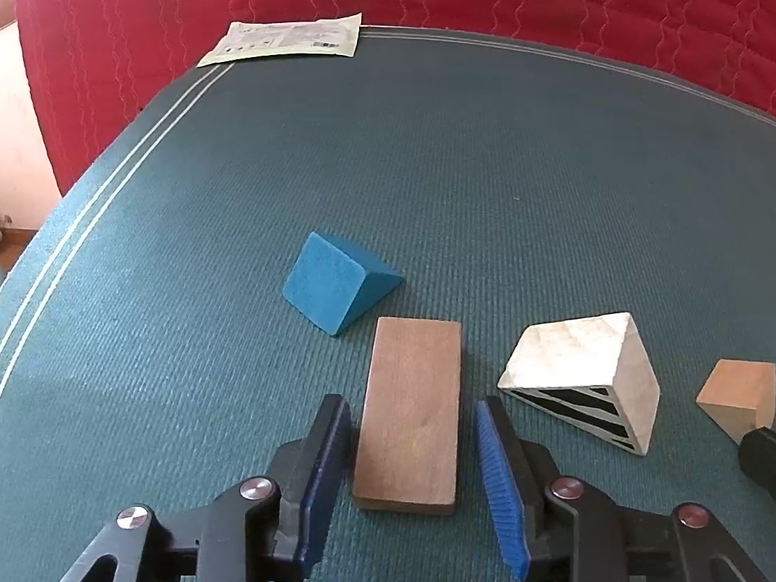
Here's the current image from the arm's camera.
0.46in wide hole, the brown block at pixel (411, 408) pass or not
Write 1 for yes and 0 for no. 0
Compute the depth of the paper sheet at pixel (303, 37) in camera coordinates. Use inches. about 13in
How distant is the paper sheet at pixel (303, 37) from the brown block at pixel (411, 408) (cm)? about 37cm
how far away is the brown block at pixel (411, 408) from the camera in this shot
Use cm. about 12cm
